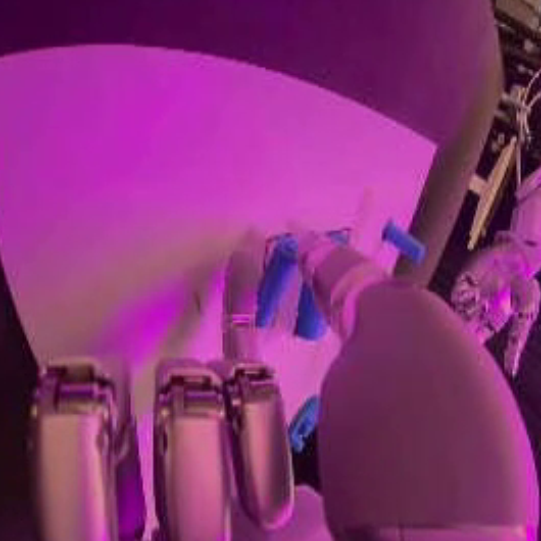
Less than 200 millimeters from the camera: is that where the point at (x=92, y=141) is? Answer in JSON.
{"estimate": true}

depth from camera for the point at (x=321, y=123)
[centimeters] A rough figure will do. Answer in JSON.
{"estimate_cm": 16}

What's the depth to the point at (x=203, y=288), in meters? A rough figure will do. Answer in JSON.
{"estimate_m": 0.14}

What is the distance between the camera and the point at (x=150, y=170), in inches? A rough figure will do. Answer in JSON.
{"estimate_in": 4}

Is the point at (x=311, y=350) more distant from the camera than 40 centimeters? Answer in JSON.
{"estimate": false}

